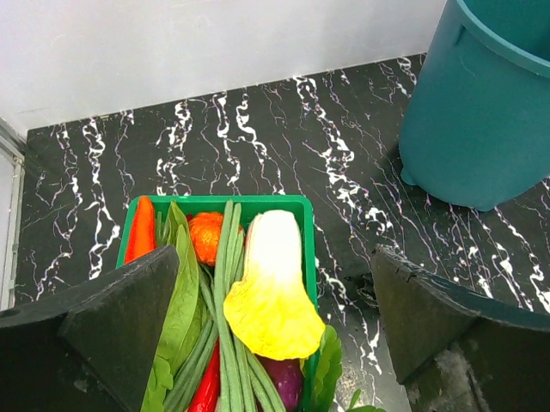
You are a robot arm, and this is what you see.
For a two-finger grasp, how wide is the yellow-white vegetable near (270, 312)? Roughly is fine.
0.09 metres.

